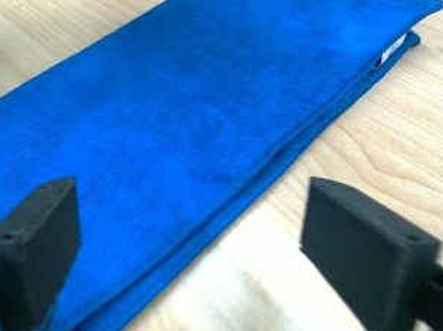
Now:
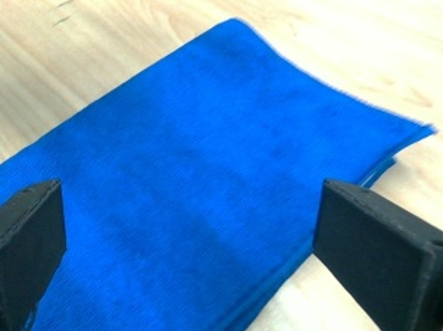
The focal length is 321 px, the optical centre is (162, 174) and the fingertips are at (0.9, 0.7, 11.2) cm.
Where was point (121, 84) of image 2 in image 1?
out of view
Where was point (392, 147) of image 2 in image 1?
[408, 22]
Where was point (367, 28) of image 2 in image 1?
out of view
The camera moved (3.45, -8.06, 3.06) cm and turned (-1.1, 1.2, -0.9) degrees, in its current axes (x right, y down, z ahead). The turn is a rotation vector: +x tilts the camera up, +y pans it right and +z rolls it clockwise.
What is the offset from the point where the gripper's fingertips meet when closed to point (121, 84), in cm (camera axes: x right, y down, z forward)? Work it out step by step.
Same point in image 1: out of view, so can't triangulate
Depth by eye ≈ 20.9 cm
Right of the camera = (x − centre x) × depth ÷ focal length = (121 − 162) × 20.9 ÷ 321 = -2.7 cm
Down from the camera = (y − centre y) × depth ÷ focal length = (84 − 174) × 20.9 ÷ 321 = -5.9 cm
From the fingertips = (right, down, depth) − fingertips = (-2.7, -5.9, 20.9) − (0.9, 0.7, 11.2) = (-3.6, -6.6, 9.7) cm
If I closed now, would that point be between the fingertips? no
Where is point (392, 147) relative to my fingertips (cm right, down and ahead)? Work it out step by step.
Same point in image 1: (408, 22)
Lens distortion: small
Corrected for the turn = (408, 22) rotated by (1.1, -1.2, 0.9) degrees = (402, 21)
Shift in y = 21 − 147 = -126 px
Pixels from centre = 21 − 174 = -153 px
Depth = (focal length × move down − pixels from centre × move ahead) ÷ shift = (321 × (-8.06) − (-153) × 3.06) ÷ (-126) = (-2587.26 − (-468.18)) ÷ (-126) = -2119.08 ÷ (-126) = 16.8 cm
Right of the camera = (x − centre x) × depth ÷ focal length = (392 − 162) × 16.8 ÷ 321 = 12.0 cm
Down from the camera = (y − centre y) × depth ÷ focal length = (147 − 174) × 16.8 ÷ 321 = -1.4 cm
From the fingertips = (right, down, depth) − fingertips = (12.0, -1.4, 16.8) − (0.9, 0.7, 11.2) = (11.1, -2.1, 5.6) cm
If I closed now, would that point be between the fingertips? no
